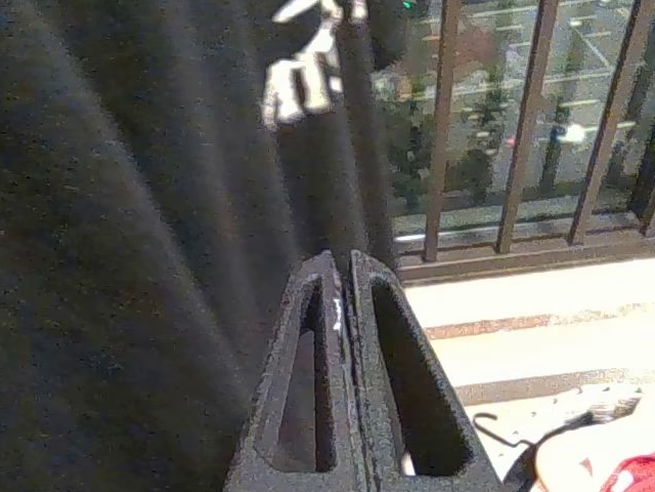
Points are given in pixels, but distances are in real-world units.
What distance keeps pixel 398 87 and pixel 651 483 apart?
60.9cm

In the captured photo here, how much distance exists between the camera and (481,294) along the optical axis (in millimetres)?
1155

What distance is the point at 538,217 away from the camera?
3.895ft

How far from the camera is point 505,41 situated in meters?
0.944

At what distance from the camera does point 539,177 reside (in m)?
1.125

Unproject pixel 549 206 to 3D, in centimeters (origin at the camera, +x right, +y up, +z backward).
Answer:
(37.4, 6.5, -117.5)

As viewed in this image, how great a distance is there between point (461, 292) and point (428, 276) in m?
0.062

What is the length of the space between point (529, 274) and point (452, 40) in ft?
1.482

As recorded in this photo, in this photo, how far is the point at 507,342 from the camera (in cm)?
121.5

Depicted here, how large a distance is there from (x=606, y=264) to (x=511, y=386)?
293mm

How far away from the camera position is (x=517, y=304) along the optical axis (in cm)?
114.0

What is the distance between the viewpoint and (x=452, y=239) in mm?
1181

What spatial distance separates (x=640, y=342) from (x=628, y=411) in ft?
1.190

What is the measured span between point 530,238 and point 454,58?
38.2 cm

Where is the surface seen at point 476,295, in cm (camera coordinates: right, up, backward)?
(25.0, -8.7, -115.5)

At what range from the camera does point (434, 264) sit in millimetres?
1158

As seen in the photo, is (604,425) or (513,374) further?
(513,374)

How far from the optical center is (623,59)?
0.982 metres

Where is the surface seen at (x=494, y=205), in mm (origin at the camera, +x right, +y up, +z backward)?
(276, 66, -1149)
